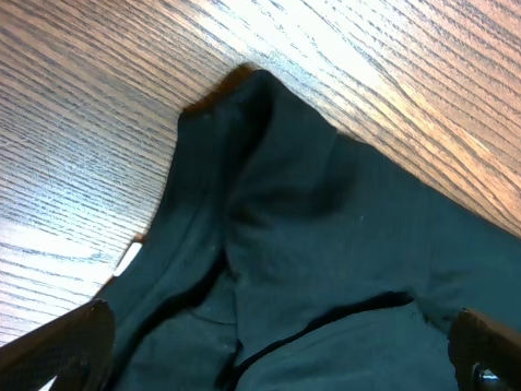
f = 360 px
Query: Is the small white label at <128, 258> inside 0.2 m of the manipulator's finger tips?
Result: yes
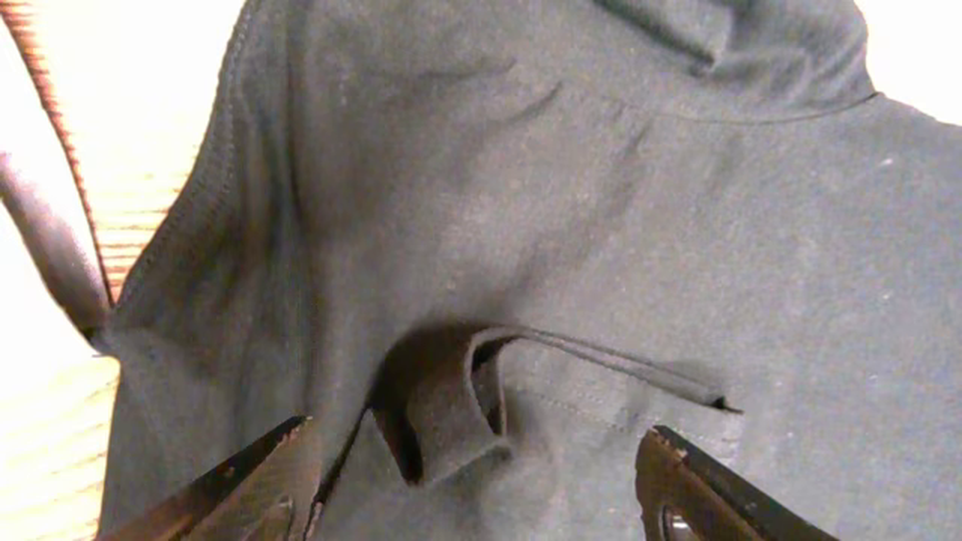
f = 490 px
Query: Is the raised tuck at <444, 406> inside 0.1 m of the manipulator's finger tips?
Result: yes
